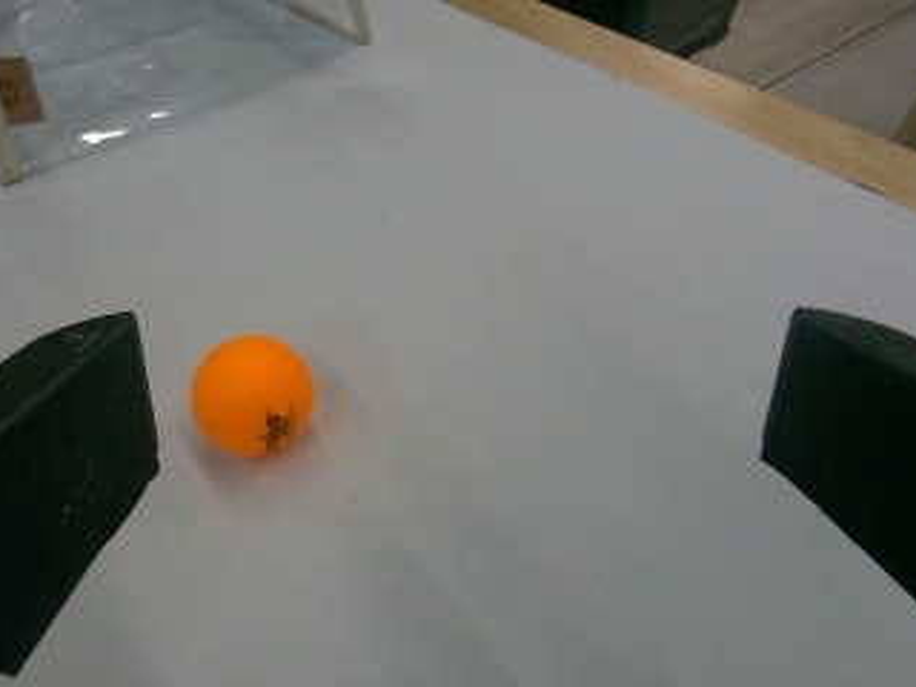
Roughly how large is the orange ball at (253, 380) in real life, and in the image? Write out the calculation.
Actual size ≈ 3.9 cm
Edge pixels: (253, 336), (253, 456)
Size in the image = 456 − 336 = 120 px
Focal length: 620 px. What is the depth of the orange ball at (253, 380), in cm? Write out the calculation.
Depth = focal length × actual size / size in the image = 620 × 3.9 / 120 = 20.1 cm
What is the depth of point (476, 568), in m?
0.191
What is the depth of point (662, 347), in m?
0.250
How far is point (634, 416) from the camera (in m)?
0.228
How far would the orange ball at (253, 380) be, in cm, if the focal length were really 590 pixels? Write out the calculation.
Depth = focal length × actual size / size in the image = 590 × 3.9 / 120 = 19.2 cm
